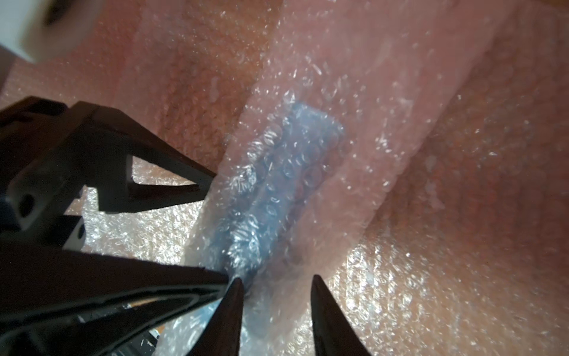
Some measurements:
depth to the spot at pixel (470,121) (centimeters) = 11.8
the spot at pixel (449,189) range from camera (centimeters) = 12.4
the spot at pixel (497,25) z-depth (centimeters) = 11.2
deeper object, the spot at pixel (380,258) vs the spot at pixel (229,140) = spot at pixel (229,140)
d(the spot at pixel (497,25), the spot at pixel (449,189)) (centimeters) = 8.9
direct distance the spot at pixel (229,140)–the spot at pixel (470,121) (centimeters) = 16.1
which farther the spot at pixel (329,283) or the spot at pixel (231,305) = spot at pixel (329,283)
